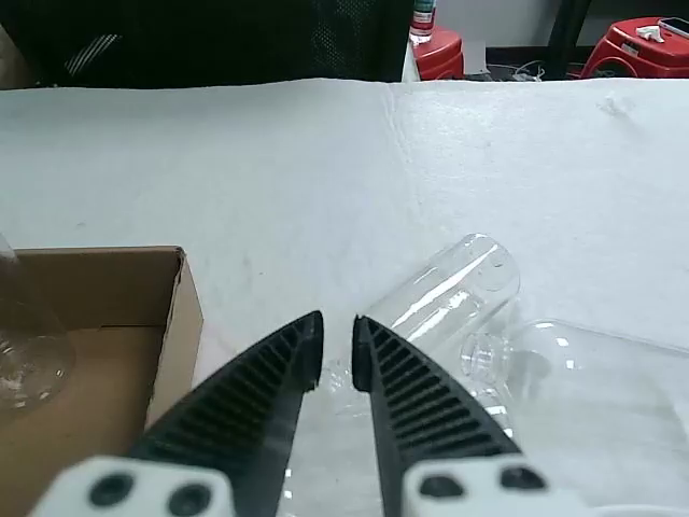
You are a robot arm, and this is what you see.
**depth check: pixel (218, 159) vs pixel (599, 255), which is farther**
Pixel (218, 159).

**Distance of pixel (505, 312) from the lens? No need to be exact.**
0.26 m.

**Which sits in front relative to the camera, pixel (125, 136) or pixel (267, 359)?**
Pixel (267, 359).

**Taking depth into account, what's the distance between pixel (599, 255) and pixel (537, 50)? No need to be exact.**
1.89 m.

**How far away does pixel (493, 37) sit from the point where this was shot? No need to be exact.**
1.88 m.

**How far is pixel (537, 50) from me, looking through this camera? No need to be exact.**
1.90 m.

